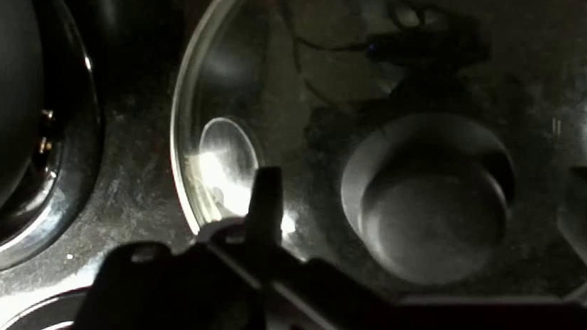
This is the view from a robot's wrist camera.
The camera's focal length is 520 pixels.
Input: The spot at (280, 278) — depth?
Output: 3.7 in.
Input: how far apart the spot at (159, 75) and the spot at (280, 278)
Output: 5.7 in.
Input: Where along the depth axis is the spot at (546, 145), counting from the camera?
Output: 7.8 in.
